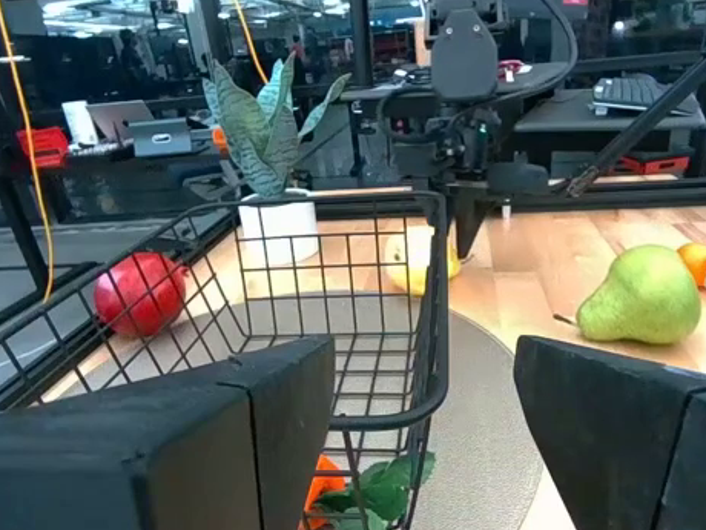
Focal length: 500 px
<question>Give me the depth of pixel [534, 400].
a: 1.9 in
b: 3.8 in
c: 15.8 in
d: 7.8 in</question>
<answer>b</answer>
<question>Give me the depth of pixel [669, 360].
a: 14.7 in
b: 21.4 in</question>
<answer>a</answer>
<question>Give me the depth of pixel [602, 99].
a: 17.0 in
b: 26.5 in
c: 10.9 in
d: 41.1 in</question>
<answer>d</answer>
